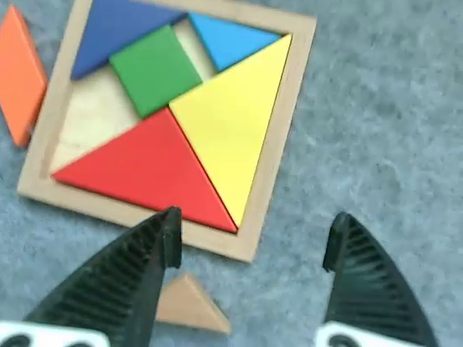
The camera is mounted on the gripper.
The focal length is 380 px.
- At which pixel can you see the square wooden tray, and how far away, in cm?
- (275, 147), 17.8 centimeters
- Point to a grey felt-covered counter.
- (379, 113)
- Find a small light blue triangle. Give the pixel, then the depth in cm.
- (229, 39), 18.4 centimeters
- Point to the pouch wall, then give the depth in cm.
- I can't tell, because I don't see any pouch wall.
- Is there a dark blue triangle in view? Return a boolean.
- True
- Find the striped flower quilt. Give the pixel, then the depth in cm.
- I can't find the striped flower quilt in this picture.
